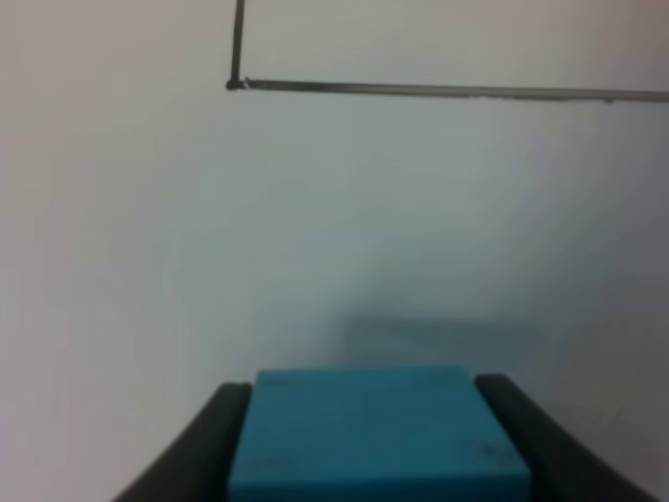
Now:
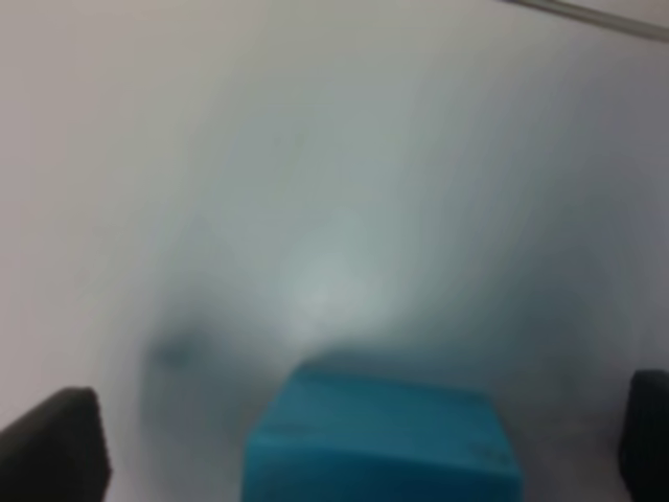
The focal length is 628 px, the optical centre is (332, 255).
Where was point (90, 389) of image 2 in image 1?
on the gripper
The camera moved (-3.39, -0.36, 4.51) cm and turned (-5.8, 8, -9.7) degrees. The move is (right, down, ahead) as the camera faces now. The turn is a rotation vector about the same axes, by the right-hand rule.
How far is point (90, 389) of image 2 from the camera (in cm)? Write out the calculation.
Same point in image 1: it moves with the camera, so can't triangulate
Depth ≈ 11.5 cm
